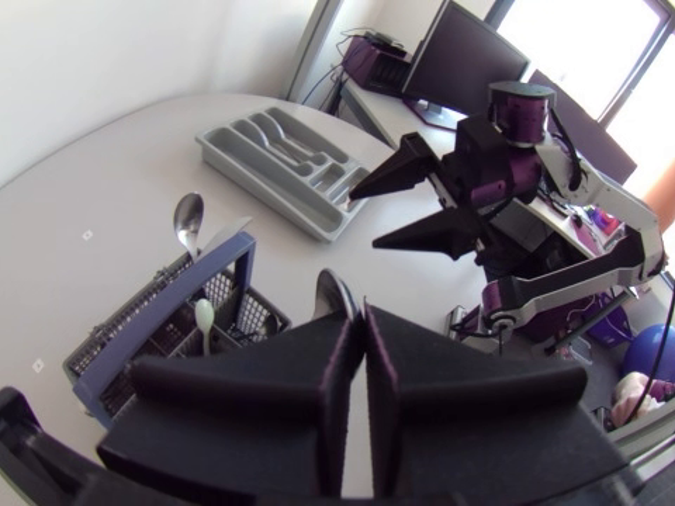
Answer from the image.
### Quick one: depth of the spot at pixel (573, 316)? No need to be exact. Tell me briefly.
About 1448mm from the camera.

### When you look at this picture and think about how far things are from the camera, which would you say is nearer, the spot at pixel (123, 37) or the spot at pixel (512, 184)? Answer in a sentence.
Pretty sure it's the spot at pixel (512, 184).

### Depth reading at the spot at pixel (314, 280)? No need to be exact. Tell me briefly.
Roughly 544mm.

